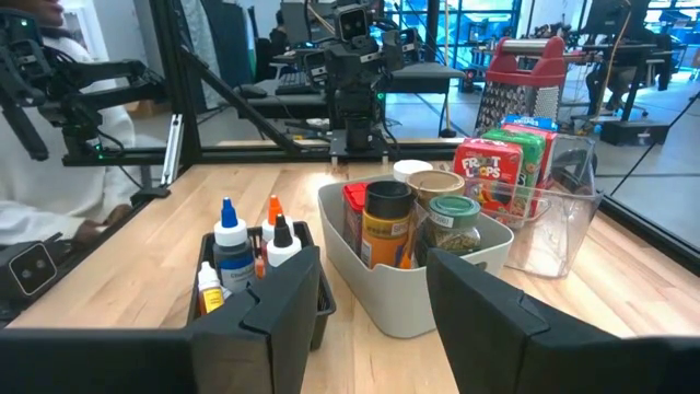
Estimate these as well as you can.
What's the forward offset of the white cap @ (407, 167) from the fingertips along the tool axis? [millimeters] 295mm
What's the forward offset of the bottle @ (234, 261) from the fingertips along the tool axis? [millimeters] 173mm
In the wrist-mounted camera's picture, how far above or below the tool's aim does the bottle @ (234, 261) appear? [millimeters] down: 102mm
